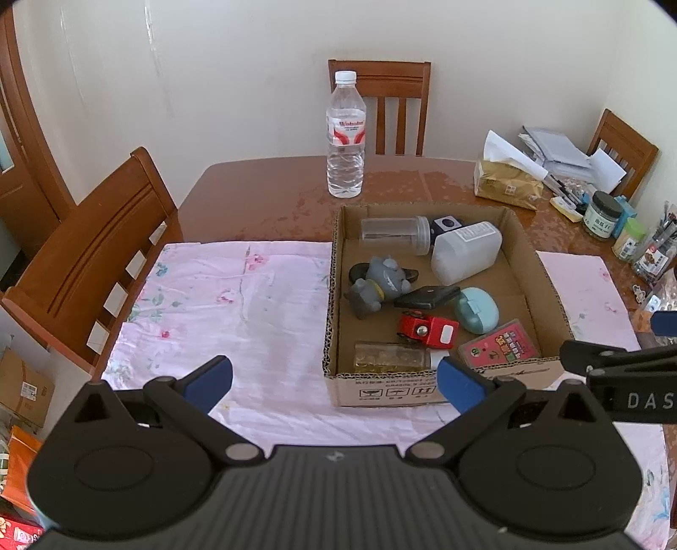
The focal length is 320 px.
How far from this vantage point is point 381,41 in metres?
0.912

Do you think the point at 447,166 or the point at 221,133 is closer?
the point at 447,166

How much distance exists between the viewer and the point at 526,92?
98.0cm

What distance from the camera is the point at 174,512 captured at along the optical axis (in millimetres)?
38

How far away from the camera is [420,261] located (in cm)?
41.3

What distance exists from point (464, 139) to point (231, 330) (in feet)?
4.213

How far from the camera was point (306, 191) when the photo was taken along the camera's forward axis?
565mm

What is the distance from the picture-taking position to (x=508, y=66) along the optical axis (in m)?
0.911

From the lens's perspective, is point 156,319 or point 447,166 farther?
point 447,166

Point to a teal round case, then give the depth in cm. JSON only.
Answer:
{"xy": [476, 310], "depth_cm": 32.3}

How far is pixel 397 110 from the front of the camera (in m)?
1.089

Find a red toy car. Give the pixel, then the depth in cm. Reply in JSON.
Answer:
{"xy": [427, 330], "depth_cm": 29.0}

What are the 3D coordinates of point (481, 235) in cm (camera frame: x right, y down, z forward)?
(17.9, -6.0, 35.3)

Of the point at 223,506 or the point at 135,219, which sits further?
the point at 135,219

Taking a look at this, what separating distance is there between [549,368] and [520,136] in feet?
4.006

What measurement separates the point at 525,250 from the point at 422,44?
1028mm

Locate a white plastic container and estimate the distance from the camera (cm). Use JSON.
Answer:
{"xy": [465, 251], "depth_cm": 34.2}

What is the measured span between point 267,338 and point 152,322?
0.548ft

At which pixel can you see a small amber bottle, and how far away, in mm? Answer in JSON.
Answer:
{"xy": [391, 358], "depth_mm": 278}

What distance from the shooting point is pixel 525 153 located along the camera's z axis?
1.123 meters

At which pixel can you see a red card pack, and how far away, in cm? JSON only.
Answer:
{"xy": [499, 349], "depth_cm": 30.6}

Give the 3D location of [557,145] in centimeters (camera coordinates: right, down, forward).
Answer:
(92.9, -57.9, 97.8)

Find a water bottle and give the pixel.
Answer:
(346, 139)
